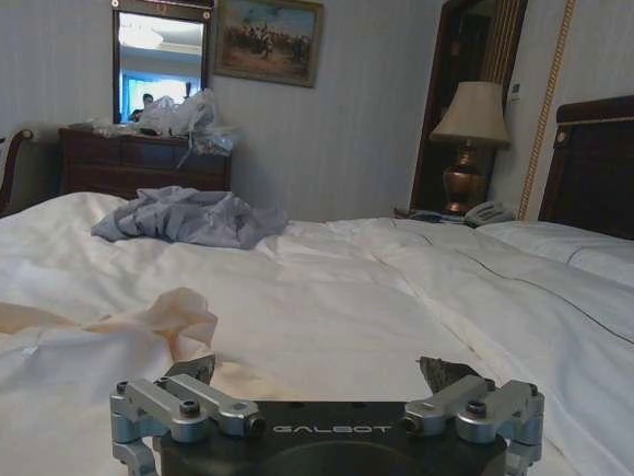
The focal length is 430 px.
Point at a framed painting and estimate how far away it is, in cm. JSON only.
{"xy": [269, 38], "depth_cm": 333.7}
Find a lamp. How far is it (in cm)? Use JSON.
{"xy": [472, 123], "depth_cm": 226.2}
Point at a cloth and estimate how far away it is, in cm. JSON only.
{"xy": [172, 213], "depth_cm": 112.2}
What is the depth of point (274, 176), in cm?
363.8
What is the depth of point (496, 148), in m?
2.49
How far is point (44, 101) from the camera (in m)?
3.28
